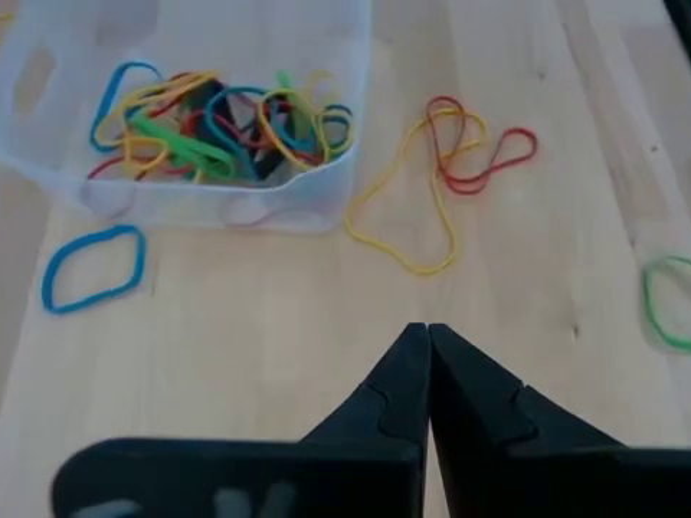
> Depth estimate for the surface at (62, 335), please. Spell it out.
twenty-eight centimetres
> If you measured straight from the surface at (680, 205) to the surface at (252, 249) with a ruler, what would you get? Spell it out.
twenty-eight centimetres
> So how far is the surface at (543, 333) from the surface at (530, 289)? Spell it out.
three centimetres
> Depth check: is the surface at (680, 205) in front of the surface at (459, 360) from the camera's point of view? Yes or no?
no
> Measure how far the surface at (62, 335) and the surface at (454, 253) are from each other. Spell it out.
twenty-four centimetres
> please estimate depth for the surface at (252, 249)
Spell it out.
twenty-nine centimetres
